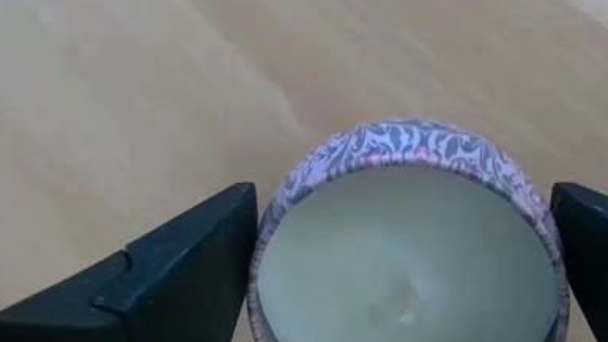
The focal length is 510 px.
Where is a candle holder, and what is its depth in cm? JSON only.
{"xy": [392, 166], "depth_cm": 8.8}
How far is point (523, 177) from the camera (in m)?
0.096
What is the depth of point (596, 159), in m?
0.124
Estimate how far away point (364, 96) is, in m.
0.128
